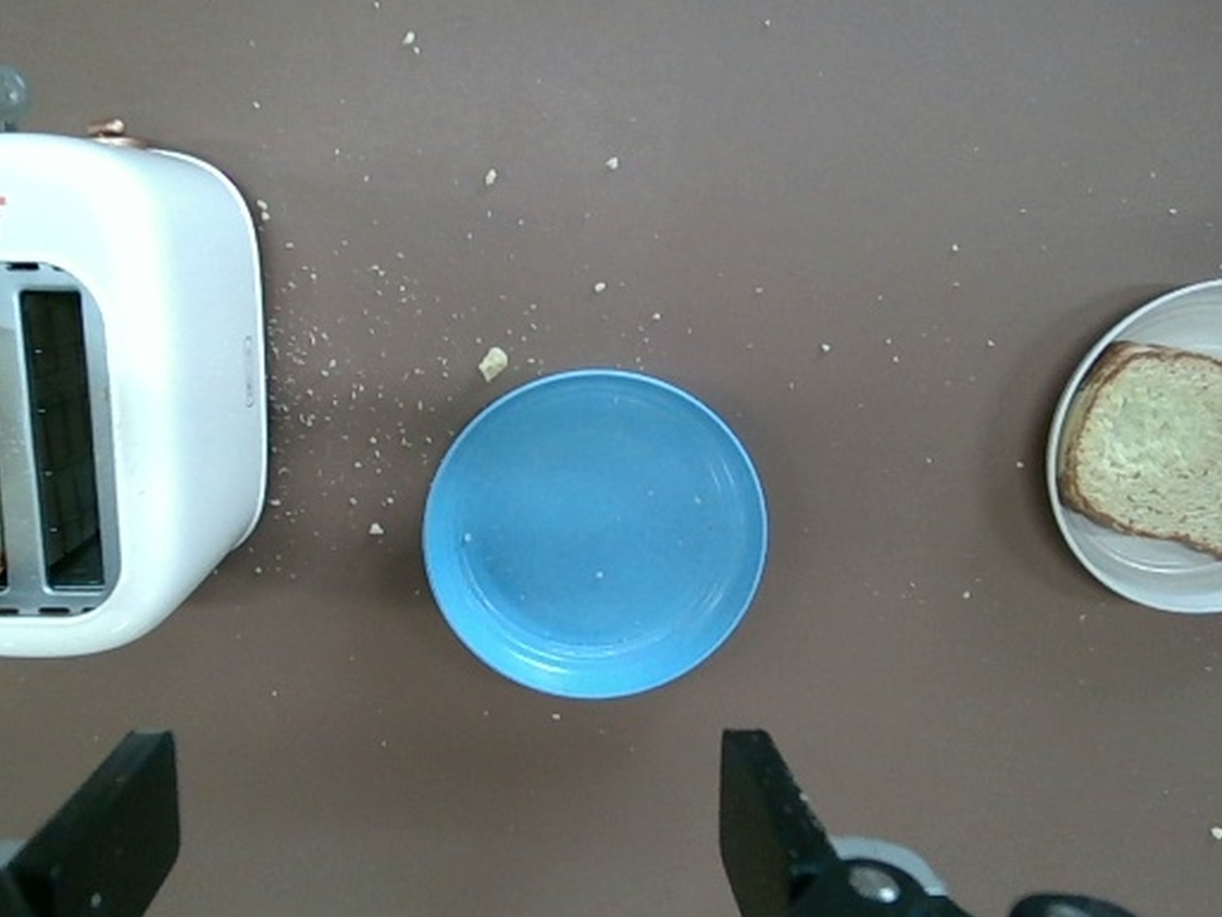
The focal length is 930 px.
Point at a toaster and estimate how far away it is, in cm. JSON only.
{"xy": [103, 253], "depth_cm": 36.2}
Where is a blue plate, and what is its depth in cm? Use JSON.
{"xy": [594, 520], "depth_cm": 54.7}
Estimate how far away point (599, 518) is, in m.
0.55
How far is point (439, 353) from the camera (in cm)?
53.4
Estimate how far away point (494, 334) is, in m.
0.53
